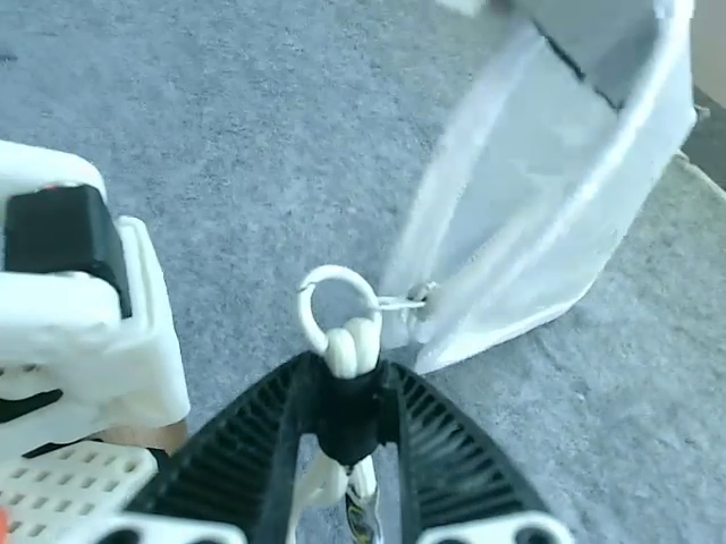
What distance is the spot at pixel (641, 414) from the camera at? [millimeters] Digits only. 263
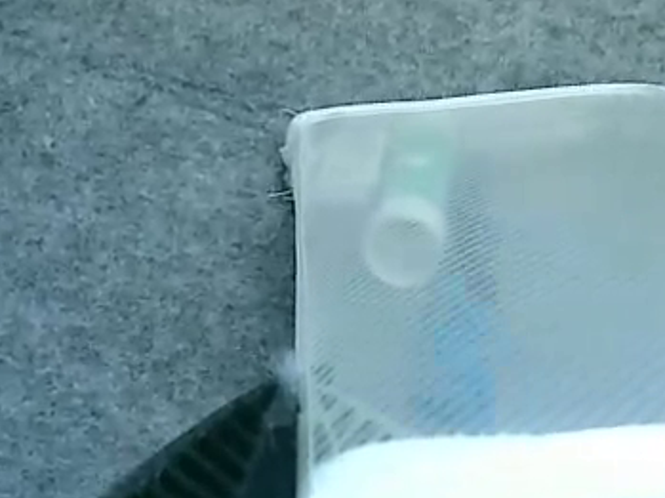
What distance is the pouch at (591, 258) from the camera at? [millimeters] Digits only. 245
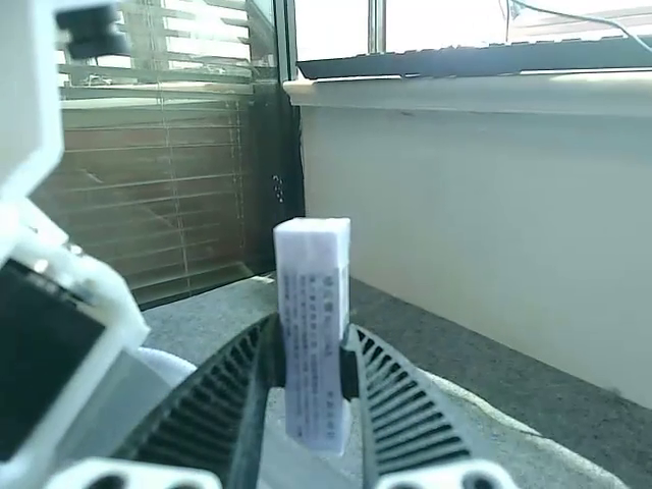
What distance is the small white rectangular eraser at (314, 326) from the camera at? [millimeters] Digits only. 119
